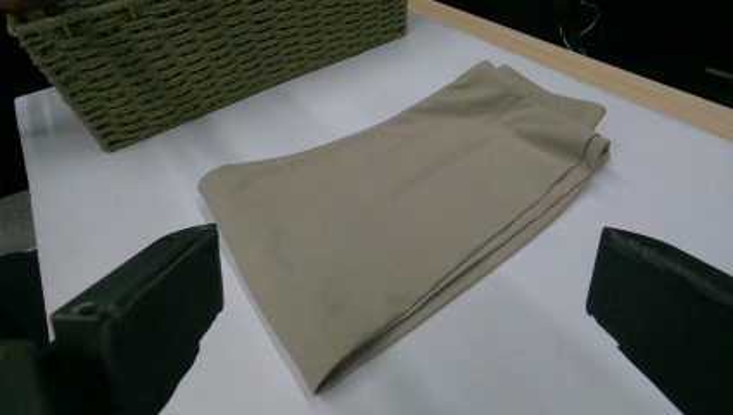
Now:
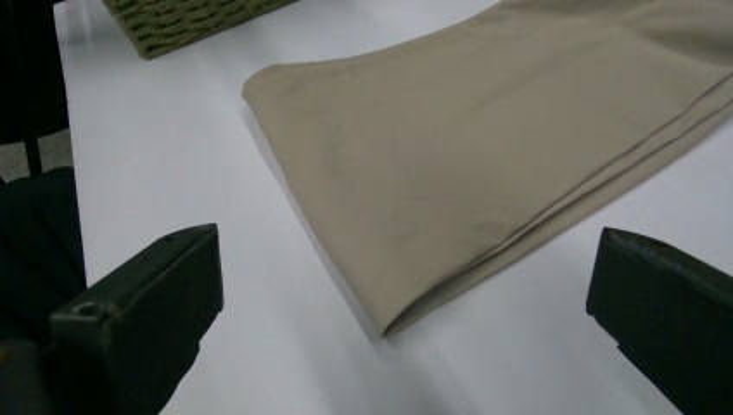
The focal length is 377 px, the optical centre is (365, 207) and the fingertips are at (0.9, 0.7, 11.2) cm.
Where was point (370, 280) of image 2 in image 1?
[305, 348]
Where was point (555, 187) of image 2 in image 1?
[450, 261]
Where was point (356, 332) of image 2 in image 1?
[295, 393]
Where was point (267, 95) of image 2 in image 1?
[219, 192]
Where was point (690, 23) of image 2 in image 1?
[544, 128]
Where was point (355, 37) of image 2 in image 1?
[295, 132]
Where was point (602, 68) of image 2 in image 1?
[487, 161]
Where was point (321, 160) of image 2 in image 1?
[266, 246]
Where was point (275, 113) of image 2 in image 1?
[227, 206]
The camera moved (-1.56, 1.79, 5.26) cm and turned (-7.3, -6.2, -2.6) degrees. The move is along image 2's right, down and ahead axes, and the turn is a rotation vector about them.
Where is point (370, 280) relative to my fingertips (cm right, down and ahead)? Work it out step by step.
Same point in image 1: (305, 348)
Lens distortion: small
Corrected for the turn = (305, 348) rotated by (7.3, 6.2, 2.6) degrees = (343, 292)
Parallax in x = 343 - 370 = -27 px
Pixels from centre = 343 - 365 = -22 px
Depth = (focal length × move right - pixels from centre × move ahead) / parallax = (377 × (-1.56) - (-22) × 5.26) / (-27) = (-588.12 - (-115.72)) / (-27) = -472.4 / (-27) = 17.5 cm
Right of the camera = (x - centre x) × depth / focal length = (370 - 365) × 17.5 / 377 = 0.2 cm
Down from the camera = (y - centre y) × depth / focal length = (280 - 207) × 17.5 / 377 = 3.4 cm
From the fingertips = (right, down, depth) - fingertips = (0.2, 3.4, 17.5) - (0.9, 0.7, 11.2) = (-0.7, 2.7, 6.3) cm
If I closed now, would that point be between the fingertips? no
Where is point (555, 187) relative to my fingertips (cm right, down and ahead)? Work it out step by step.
Same point in image 1: (450, 261)
Lens distortion: small
Corrected for the turn = (450, 261) rotated by (7.3, 6.2, 2.6) degrees = (491, 218)
Parallax in x = 491 - 555 = -64 px
Pixels from centre = 491 - 365 = 126 px
Depth = (focal length × move right - pixels from centre × move ahead) / parallax = (377 × (-1.56) - 126 × 5.26) / (-64) = (-588.12 - 662.76) / (-64) = -1250.88 / (-64) = 19.5 cm
Right of the camera = (x - centre x) × depth / focal length = (555 - 365) × 19.5 / 377 = 9.8 cm
Down from the camera = (y - centre y) × depth / focal length = (187 - 207) × 19.5 / 377 = -1.0 cm
From the fingertips = (right, down, depth) - fingertips = (9.8, -1.0, 19.5) - (0.9, 0.7, 11.2) = (8.9, -1.7, 8.3) cm
If I closed now, would that point be between the fingertips? no
